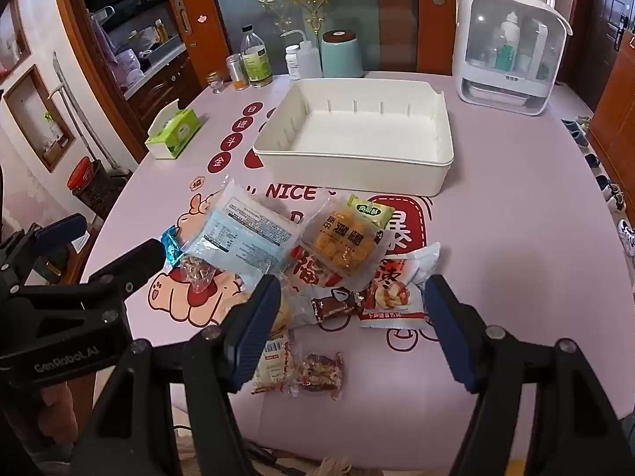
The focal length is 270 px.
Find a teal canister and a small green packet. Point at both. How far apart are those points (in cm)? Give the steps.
Teal canister: at (340, 45), depth ≈ 58.5 cm
Small green packet: at (379, 213), depth ≈ 39.7 cm
Offset across the image ≈ 42.2 cm
Depth offset = 58.5 - 39.7 = 18.8 cm
Straight-line distance = √(offset across the image² + depth offset²) = √(42.2² + 18.8²) = 46.2 cm
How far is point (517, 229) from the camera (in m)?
0.38
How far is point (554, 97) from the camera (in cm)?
197.8
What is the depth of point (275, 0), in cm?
58.8
